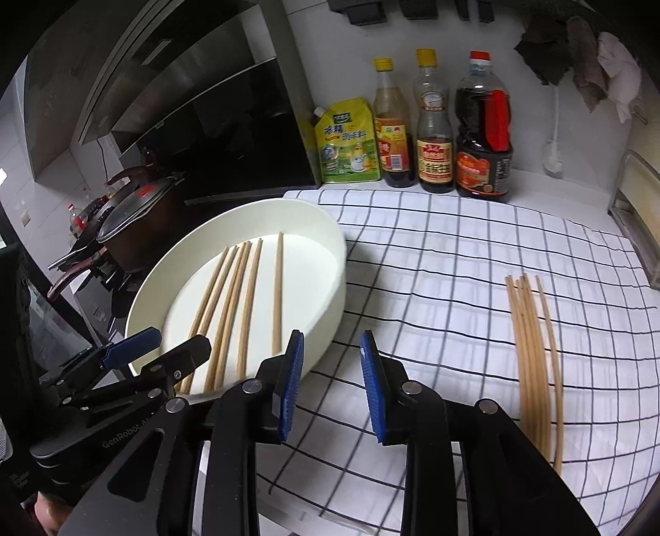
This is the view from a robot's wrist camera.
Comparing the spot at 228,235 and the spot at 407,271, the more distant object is the spot at 228,235.
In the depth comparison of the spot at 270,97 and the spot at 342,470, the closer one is the spot at 342,470.
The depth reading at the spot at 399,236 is 35.1 cm.
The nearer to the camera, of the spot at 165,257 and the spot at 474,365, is the spot at 474,365.
